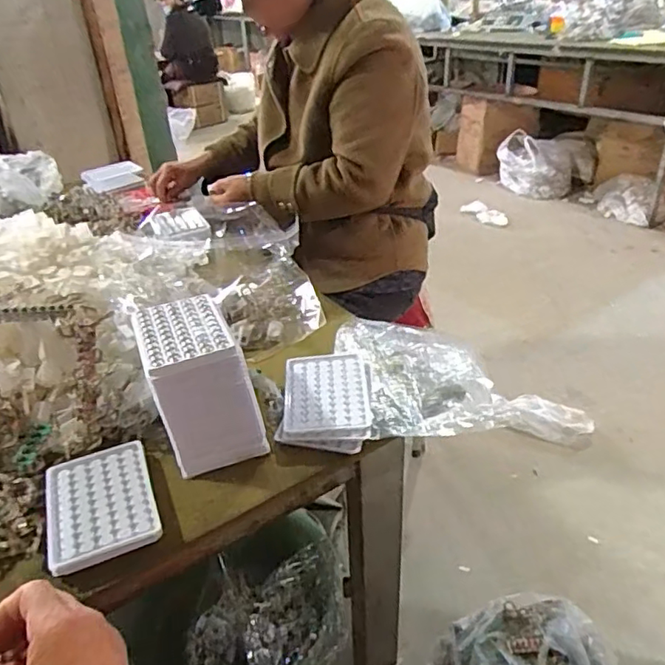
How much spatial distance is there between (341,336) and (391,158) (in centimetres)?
40.7

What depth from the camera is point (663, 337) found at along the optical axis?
1977mm

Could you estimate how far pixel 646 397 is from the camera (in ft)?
5.668

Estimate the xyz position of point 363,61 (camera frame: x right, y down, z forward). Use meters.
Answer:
(0.053, -0.460, 0.962)

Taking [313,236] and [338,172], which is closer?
[338,172]

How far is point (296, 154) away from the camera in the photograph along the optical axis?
1080mm

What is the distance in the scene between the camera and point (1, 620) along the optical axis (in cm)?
34.3

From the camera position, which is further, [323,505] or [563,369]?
[563,369]

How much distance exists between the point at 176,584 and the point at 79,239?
1001 mm

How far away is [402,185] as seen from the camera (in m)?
1.106

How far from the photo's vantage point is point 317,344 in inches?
29.81

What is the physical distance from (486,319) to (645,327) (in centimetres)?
54.4

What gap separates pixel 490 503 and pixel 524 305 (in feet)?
3.552

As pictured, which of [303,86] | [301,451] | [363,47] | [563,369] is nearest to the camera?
[301,451]

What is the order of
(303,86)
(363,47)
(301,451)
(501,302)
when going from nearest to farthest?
(301,451) < (363,47) < (303,86) < (501,302)

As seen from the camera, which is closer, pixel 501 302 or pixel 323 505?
pixel 323 505

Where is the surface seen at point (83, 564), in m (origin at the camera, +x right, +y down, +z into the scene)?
(-0.216, 0.202, 0.488)

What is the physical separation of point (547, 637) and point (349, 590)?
349mm

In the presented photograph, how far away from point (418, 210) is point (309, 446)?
29.92 inches

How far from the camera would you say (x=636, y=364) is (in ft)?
6.097

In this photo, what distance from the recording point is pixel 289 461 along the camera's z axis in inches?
23.36

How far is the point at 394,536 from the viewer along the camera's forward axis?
902mm

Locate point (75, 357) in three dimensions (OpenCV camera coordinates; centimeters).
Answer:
(-29.9, 3.0, 65.2)
